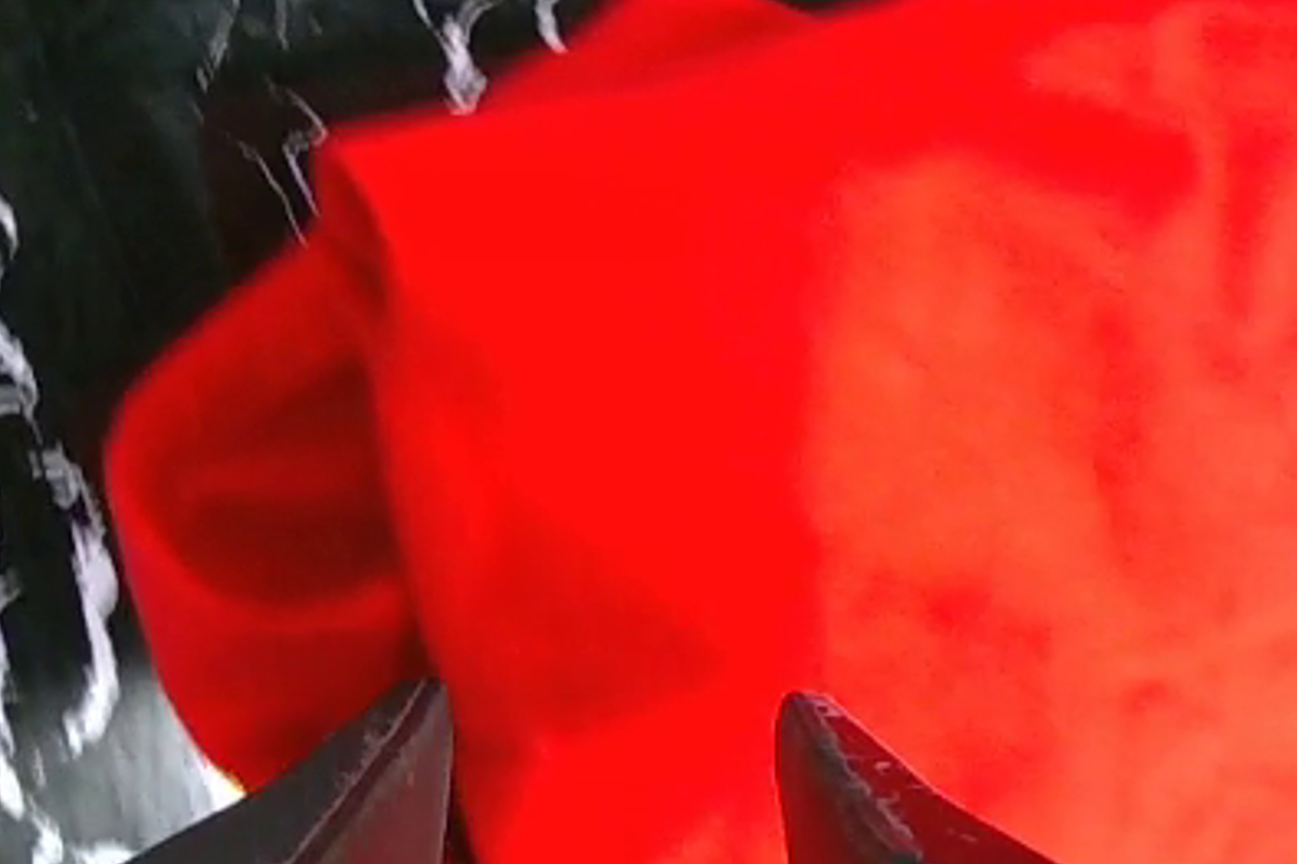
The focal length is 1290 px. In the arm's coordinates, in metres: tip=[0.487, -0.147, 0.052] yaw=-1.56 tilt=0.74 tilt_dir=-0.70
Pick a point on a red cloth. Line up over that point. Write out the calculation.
Red cloth: at (1101, 376)
Where the gripper would land: (602, 719)
Gap right in the picture ≈ 0.077 m
Gap up in the picture ≈ 0.034 m
Picture right, in the arm's axes = (cos(yaw), sin(yaw)) = (cos(-1.56), sin(-1.56)) = (0.011, -1.000)
Picture up, in the arm's axes = (-sin(yaw), cos(yaw)) = (1.000, 0.011)
Move = gap right · picture right + gap up · picture up = 0.077 · (0.011, -1.000) + 0.034 · (1.000, 0.011) = (0.035, -0.077) m
New position = tip + move = (0.487, -0.147) + (0.035, -0.077) = (0.522, -0.224) m
Distance to move = √(0.035² + (-0.077)²) = 0.085 m
Lined up already (within 0.02 m)? 0.085 ≥ 0.02, so no
